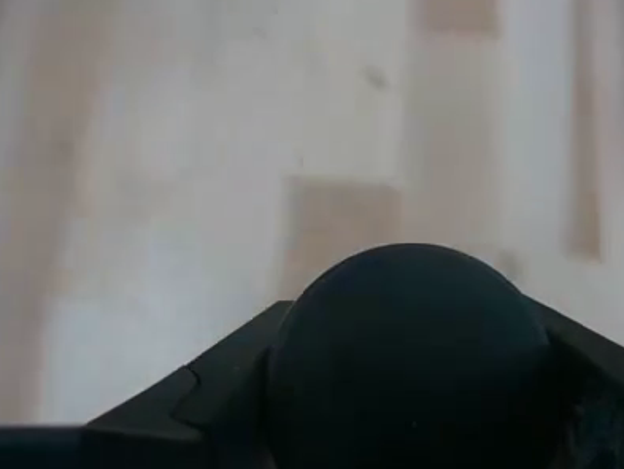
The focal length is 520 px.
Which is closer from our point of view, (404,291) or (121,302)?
(404,291)

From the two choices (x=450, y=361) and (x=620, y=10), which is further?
(x=620, y=10)

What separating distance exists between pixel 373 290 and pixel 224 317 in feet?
0.460

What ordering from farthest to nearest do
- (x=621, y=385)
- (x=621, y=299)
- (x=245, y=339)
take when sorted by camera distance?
(x=621, y=299), (x=245, y=339), (x=621, y=385)

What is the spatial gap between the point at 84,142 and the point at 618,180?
9.04 inches

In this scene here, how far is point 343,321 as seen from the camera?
76mm

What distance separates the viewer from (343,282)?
3.11 inches

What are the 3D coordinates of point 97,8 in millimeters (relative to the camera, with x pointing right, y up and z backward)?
(-96, 102, -238)

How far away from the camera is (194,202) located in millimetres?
218

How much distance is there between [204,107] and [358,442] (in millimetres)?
184

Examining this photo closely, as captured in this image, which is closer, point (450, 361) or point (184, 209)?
point (450, 361)

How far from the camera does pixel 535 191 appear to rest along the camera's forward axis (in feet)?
0.697

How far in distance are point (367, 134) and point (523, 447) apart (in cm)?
16.6

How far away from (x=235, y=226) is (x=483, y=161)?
10.9cm

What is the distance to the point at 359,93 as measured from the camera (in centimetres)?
22.5

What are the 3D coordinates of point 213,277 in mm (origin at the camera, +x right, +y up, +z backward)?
(-39, -17, -212)

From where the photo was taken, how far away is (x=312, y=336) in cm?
7.7

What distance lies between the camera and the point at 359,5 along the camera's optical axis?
0.765 ft

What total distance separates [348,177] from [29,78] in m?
0.145

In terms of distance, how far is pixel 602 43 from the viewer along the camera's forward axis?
22.4 centimetres

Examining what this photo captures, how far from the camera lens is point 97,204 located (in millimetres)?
220

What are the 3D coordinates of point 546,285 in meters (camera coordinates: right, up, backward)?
(0.097, -0.021, -0.205)

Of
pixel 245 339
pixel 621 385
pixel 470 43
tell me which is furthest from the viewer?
pixel 470 43
